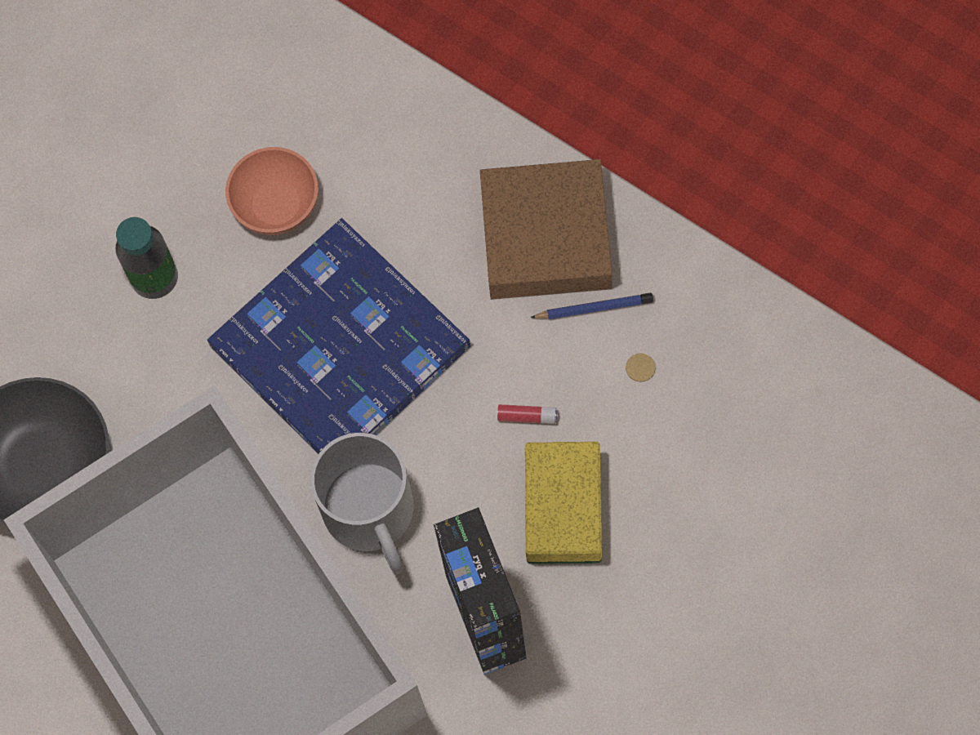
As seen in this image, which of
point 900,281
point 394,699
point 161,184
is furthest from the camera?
point 900,281

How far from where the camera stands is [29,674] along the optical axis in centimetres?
202.2

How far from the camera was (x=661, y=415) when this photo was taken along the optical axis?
6.802 ft

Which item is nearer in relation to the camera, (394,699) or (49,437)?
(394,699)

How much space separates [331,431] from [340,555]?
4.16 inches

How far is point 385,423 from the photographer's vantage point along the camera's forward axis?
2073mm

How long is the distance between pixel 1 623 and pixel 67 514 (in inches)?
5.03

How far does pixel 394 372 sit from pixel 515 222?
0.17 m

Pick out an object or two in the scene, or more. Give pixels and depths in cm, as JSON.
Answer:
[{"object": "bowl", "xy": [272, 190], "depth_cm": 215.4}, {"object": "battery", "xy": [527, 414], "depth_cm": 206.4}]

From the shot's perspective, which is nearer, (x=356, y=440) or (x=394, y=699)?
(x=394, y=699)

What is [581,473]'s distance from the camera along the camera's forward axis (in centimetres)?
202.3

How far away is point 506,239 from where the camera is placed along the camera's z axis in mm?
2094

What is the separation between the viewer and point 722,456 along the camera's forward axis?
2059 millimetres

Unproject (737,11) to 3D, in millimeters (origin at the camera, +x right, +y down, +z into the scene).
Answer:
(304, -436, 2971)

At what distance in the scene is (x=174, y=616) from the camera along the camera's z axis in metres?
2.03

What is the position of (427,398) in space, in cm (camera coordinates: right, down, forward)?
(-5.4, 2.6, 208.7)

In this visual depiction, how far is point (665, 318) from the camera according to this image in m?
2.10

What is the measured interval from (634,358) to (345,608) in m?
0.35
